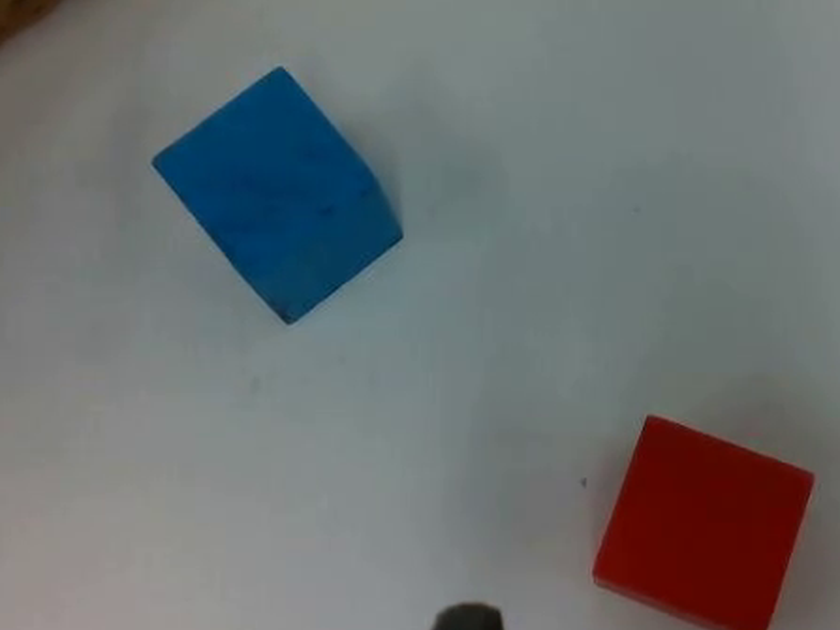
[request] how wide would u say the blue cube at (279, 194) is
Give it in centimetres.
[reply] 6.6 centimetres
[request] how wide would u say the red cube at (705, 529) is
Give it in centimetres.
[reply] 4.9 centimetres
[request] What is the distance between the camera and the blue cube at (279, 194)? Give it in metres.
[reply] 0.341 metres
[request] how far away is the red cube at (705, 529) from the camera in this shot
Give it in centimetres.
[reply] 30.9 centimetres
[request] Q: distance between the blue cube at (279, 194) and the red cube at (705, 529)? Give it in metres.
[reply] 0.158 metres
